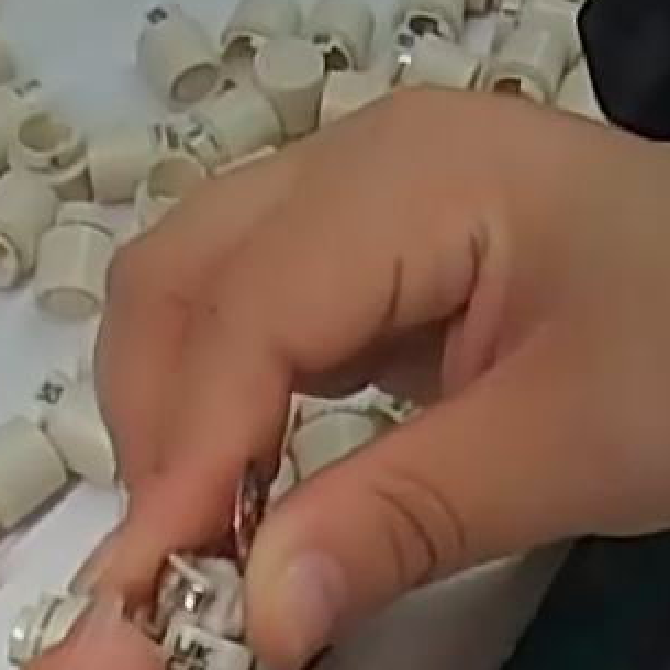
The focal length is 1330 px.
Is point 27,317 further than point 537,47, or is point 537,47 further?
point 537,47

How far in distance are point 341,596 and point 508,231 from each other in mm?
53

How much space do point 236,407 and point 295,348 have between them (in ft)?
0.04

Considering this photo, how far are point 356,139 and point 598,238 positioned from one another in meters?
0.04

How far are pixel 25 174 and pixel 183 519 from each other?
20.0cm

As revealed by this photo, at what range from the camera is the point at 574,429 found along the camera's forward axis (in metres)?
0.18

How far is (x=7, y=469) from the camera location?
0.994ft

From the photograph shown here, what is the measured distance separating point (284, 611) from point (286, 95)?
0.733 feet

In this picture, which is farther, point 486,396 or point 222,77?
point 222,77

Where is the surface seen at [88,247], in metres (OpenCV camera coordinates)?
(-0.063, -0.022, 0.339)

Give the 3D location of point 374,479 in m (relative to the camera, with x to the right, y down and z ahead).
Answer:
(0.005, 0.019, 0.177)

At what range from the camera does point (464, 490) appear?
177mm

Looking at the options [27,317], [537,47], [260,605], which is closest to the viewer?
[260,605]

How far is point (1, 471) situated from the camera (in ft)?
0.99

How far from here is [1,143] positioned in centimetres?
35.8

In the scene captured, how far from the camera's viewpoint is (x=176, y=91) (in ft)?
1.26

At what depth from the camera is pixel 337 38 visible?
388mm

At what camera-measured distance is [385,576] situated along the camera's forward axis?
17.6 centimetres

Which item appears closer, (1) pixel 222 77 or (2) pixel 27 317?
(2) pixel 27 317

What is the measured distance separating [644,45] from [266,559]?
138 mm

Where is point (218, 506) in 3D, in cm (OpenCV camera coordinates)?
(-1.5, 2.2, 17.2)

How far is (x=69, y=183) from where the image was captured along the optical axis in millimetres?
361

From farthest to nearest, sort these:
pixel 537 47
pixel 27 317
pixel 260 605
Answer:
pixel 537 47, pixel 27 317, pixel 260 605
